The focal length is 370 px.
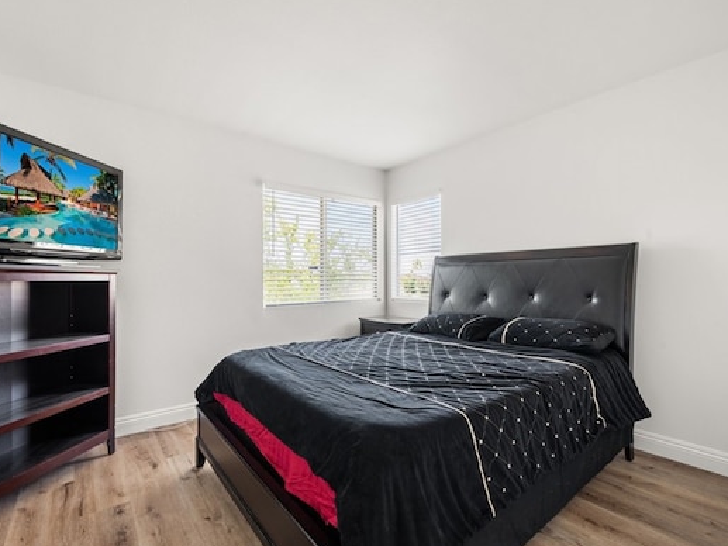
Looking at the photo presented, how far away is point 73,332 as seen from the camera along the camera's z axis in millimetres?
2340

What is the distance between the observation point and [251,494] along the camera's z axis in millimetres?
1557

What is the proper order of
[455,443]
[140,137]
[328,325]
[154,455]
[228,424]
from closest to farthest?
[455,443] → [228,424] → [154,455] → [140,137] → [328,325]

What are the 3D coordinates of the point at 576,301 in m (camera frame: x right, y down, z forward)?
(1.49, 0.21, 2.66)

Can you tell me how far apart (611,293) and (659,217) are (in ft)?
1.86

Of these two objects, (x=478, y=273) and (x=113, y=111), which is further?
(x=478, y=273)

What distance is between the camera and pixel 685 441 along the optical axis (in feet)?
7.70

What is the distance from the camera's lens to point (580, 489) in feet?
6.49

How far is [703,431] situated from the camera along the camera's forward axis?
2.29 meters

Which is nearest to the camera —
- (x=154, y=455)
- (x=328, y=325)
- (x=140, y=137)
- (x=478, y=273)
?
(x=154, y=455)

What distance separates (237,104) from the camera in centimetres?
276

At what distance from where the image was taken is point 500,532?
1376 millimetres

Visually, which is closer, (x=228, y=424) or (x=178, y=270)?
(x=228, y=424)

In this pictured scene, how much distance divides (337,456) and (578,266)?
2.33m

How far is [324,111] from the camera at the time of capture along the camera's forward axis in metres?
2.89

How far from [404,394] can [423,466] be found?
0.39 m

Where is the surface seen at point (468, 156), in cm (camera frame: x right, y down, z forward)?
(99, -111, 360)

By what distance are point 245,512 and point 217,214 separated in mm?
2319

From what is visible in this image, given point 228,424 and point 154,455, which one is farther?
point 154,455

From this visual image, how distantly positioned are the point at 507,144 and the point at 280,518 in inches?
126

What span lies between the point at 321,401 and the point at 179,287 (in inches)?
82.0

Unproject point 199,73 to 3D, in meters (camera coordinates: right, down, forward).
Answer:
(-1.05, -1.26, 2.34)

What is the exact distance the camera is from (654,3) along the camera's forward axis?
1856mm
